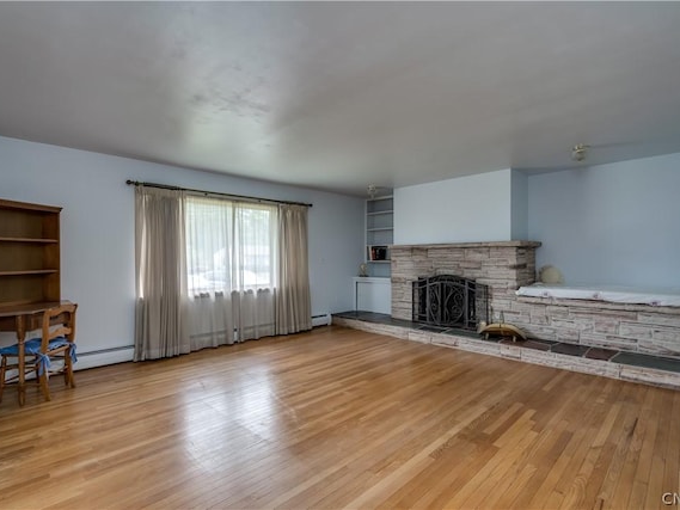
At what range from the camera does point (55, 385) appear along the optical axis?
3618 millimetres

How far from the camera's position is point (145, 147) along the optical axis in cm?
399

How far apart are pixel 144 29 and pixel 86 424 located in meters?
2.80

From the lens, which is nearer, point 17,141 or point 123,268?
point 17,141

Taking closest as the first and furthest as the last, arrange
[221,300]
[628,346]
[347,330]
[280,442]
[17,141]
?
[280,442], [17,141], [628,346], [221,300], [347,330]

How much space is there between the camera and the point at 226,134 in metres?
3.54

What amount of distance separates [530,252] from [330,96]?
4.21 meters

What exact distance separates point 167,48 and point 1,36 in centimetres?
88

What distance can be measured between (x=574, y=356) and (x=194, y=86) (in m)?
4.63

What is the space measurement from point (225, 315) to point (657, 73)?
5.18m

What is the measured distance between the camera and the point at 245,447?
8.15 feet

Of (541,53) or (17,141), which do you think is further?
(17,141)

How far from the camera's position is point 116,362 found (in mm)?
4330

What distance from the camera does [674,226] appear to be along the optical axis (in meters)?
4.68

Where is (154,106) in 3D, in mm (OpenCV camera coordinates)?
(-1490, -1190, 2901)

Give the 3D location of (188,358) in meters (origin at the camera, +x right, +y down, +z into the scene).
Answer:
(-1.95, 1.33, 4.64)

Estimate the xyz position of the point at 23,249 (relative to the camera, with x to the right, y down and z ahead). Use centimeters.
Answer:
(-335, -6, 377)

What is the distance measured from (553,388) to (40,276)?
214 inches

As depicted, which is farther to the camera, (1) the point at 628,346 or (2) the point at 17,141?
(1) the point at 628,346

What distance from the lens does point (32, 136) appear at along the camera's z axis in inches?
142

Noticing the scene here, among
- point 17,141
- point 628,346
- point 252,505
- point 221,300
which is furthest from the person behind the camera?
point 221,300

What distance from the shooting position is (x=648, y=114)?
3.26 metres

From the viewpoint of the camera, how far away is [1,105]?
2.85 metres
